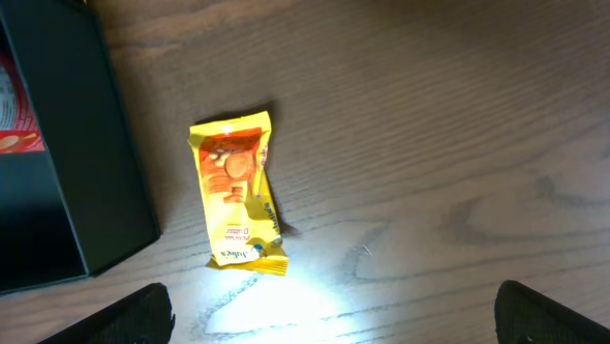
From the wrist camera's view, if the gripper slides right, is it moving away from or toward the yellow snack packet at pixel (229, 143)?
away from

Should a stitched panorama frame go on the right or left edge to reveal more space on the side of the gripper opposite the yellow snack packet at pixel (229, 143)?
right

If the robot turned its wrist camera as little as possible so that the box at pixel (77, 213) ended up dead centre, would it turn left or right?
left

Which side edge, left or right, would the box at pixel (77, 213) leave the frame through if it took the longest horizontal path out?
right

